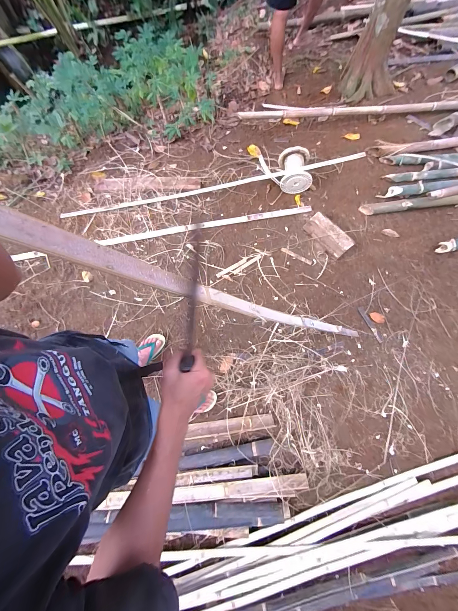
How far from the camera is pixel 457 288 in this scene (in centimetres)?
145.3

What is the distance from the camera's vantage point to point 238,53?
77.30 inches

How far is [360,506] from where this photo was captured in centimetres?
129.6

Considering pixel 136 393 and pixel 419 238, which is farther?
pixel 419 238

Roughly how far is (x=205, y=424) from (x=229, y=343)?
0.418m

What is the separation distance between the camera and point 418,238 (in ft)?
5.099

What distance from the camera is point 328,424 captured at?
1.343 meters

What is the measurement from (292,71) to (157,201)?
1.566m

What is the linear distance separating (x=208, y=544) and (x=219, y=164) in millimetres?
2081

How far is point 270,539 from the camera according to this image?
1.272 meters

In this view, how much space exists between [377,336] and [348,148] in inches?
50.62

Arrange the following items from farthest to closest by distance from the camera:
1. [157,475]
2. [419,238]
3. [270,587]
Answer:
[419,238] > [270,587] > [157,475]

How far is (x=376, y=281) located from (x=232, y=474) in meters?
1.281

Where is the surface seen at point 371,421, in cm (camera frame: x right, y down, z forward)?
(73.4, 58.0, 136.0)

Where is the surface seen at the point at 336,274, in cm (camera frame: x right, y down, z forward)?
(64.0, -20.1, 150.2)

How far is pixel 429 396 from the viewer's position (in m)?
1.372

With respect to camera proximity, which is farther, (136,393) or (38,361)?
(136,393)

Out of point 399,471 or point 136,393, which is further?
point 399,471

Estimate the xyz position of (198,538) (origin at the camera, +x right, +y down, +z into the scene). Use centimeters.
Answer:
(-13.8, 103.2, 125.9)

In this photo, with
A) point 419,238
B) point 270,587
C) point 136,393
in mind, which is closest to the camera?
point 136,393

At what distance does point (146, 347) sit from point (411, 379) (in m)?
1.430

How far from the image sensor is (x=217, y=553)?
1.243 m

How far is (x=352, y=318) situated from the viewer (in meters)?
1.434
